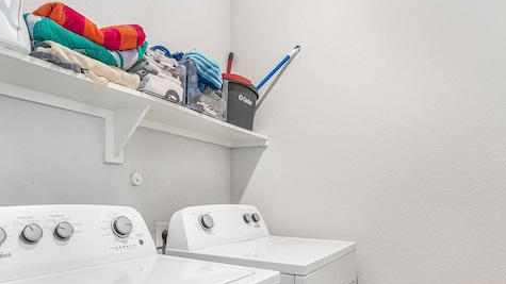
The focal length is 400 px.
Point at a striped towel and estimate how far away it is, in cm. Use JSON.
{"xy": [92, 30], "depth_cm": 118.5}
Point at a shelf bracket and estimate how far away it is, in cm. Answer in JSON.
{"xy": [121, 131], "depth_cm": 148.4}
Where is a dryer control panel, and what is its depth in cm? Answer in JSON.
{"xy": [214, 226], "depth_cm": 161.7}
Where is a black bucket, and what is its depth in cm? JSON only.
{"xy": [240, 102], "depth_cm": 189.2}
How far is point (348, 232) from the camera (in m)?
1.92
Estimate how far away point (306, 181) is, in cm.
202.7
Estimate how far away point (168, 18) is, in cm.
179.6
